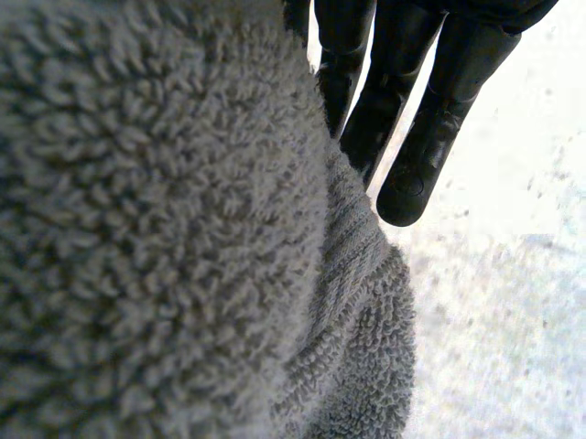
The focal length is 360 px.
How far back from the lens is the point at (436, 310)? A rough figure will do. 582 mm
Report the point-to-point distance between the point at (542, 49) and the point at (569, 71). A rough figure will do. 65 mm
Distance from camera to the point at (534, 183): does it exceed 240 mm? yep
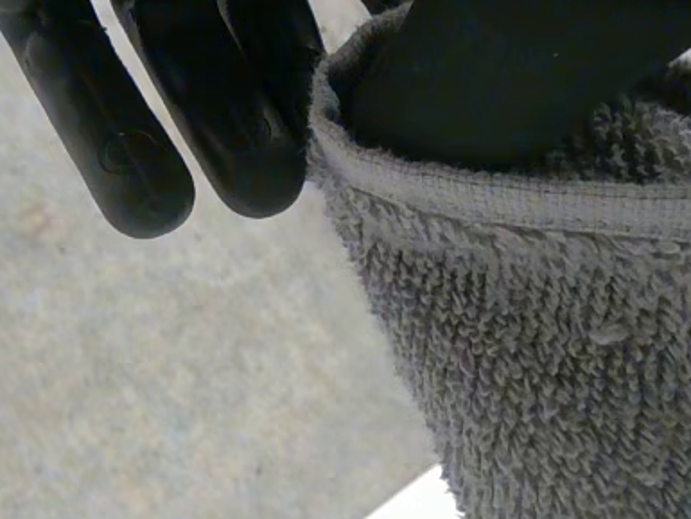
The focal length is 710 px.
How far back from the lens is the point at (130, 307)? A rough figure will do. 651 mm
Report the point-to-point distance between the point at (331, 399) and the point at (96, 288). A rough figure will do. 246 mm
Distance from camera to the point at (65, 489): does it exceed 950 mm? nope
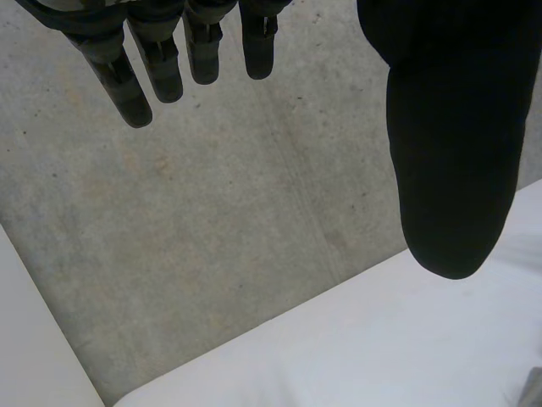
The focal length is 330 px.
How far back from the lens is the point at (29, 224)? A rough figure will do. 639 mm
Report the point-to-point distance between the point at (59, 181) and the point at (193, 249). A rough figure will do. 291 mm
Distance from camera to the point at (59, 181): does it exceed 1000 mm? nope
